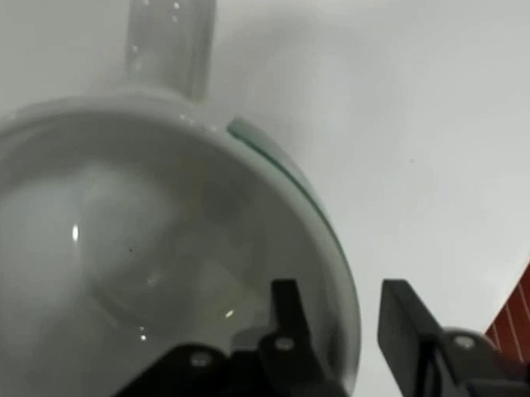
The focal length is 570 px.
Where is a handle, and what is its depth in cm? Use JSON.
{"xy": [171, 7], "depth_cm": 19.8}
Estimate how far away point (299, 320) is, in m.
0.14
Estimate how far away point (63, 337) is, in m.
0.20
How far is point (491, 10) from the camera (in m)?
0.19
